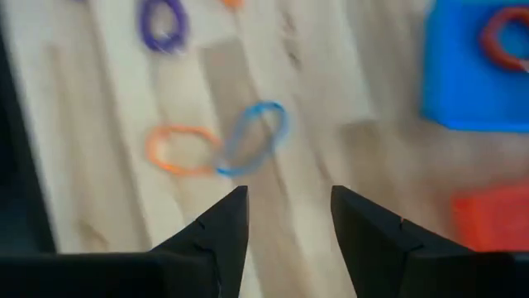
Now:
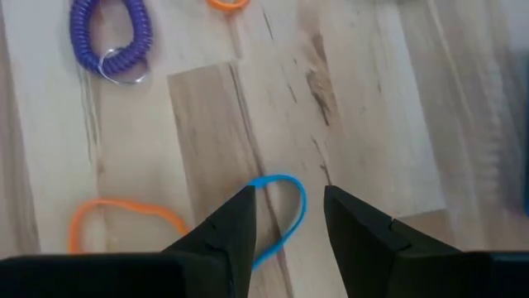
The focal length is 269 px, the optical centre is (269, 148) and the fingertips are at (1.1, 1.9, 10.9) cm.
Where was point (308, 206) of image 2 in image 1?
[290, 121]
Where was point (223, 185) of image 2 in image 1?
[236, 111]
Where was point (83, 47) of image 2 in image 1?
[144, 32]
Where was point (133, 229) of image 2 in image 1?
[184, 143]
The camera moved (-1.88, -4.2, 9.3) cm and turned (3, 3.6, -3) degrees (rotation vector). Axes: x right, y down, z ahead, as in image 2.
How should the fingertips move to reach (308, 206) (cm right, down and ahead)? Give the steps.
Same point in image 1: (290, 121)
Lens distortion: small
With the camera's turn undone = (290, 121) rotated by (-3, -3.6, 3) degrees = (274, 136)
Disparity in y = 136 - 206 = -70 px
Pixels from centre = 136 - 148 = -12 px
Depth = (focal length × move down - pixels from centre × move ahead) / disparity = (269 × (-4.2) - (-12) × 9.3) / (-70) = (-1129.8 - (-111.6)) / (-70) = -1018.2 / (-70) = 14.5 cm
Right of the camera = (x - centre x) × depth / focal length = (308 - 269) × 14.5 / 269 = 2.1 cm
Down from the camera = (y - centre y) × depth / focal length = (206 - 148) × 14.5 / 269 = 3.1 cm
From the fingertips = (right, down, depth) - fingertips = (2.1, 3.1, 14.5) - (1.1, 1.9, 10.9) = (1.0, 1.2, 3.6) cm
Would closing now pinch that exact spot? no
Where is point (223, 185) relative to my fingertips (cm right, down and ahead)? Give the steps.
Same point in image 1: (236, 111)
Lens distortion: small
With the camera's turn undone = (236, 111) rotated by (-3, -3.6, 3) degrees = (221, 123)
Disparity in y = 123 - 185 = -62 px
Pixels from centre = 123 - 148 = -25 px
Depth = (focal length × move down - pixels from centre × move ahead) / disparity = (269 × (-4.2) - (-25) × 9.3) / (-62) = (-1129.8 - (-232.5)) / (-62) = -897.3 / (-62) = 14.5 cm
Right of the camera = (x - centre x) × depth / focal length = (223 - 269) × 14.5 / 269 = -2.5 cm
Down from the camera = (y - centre y) × depth / focal length = (185 - 148) × 14.5 / 269 = 2.0 cm
From the fingertips = (right, down, depth) - fingertips = (-2.5, 2.0, 14.5) - (1.1, 1.9, 10.9) = (-3.6, 0.1, 3.6) cm
Would closing now pinch that exact spot? no
